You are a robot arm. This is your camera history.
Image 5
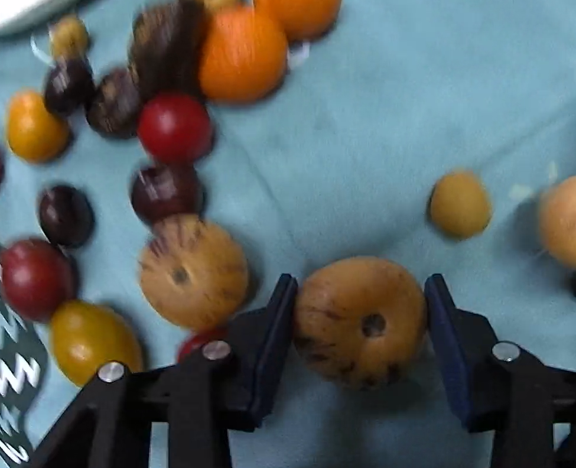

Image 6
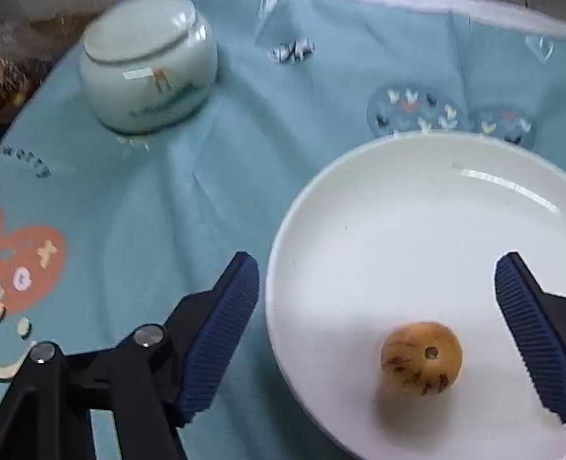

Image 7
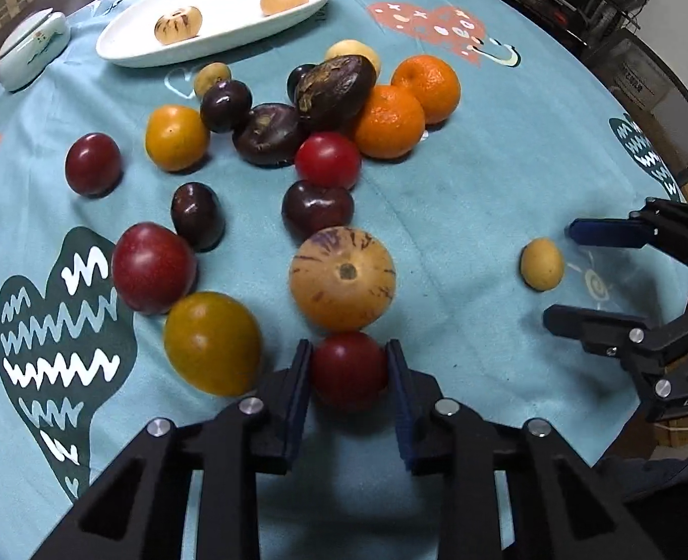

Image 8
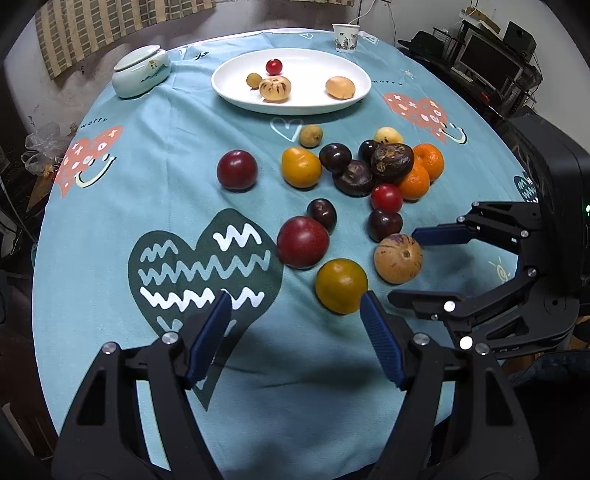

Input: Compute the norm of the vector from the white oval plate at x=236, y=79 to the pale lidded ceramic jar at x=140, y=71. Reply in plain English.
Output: Around 20.2 cm.
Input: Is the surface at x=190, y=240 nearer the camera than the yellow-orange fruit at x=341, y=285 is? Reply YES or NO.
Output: NO
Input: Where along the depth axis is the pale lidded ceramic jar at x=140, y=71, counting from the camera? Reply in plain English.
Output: Close to 26.6 cm.
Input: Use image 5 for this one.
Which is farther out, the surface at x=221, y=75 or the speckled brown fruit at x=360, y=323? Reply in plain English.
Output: I'd go with the surface at x=221, y=75.
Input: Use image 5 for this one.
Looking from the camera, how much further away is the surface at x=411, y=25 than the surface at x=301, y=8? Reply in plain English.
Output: It's 2.6 cm farther away.
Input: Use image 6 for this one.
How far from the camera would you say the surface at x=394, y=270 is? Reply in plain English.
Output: 25.8 cm or so.
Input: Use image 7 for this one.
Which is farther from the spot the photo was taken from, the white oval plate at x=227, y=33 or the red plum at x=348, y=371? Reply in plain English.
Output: The white oval plate lies farther out.
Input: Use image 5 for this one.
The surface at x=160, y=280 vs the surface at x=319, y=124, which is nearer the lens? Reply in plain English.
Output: The surface at x=160, y=280 is closer.
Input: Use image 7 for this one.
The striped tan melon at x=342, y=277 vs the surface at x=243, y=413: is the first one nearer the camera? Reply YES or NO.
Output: NO
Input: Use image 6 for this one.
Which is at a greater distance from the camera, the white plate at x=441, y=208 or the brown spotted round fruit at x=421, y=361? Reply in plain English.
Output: The white plate is deeper.
